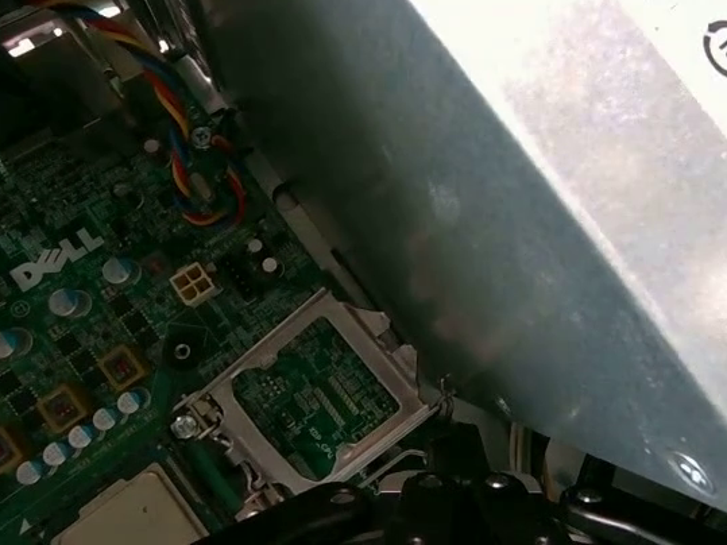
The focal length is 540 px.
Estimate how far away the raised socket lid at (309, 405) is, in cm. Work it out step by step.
True size: about 5.5 cm
Edges: (239, 461), (382, 348)
Apparent size = sqrt((382 - 239)^2 + (461 - 348)^2) = 182 px
Depth = focal length * true size / apparent size = 540 * 5.5 / 182 = 16.3 cm
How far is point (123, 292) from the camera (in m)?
0.166
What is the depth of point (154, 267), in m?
0.169
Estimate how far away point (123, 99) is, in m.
0.152
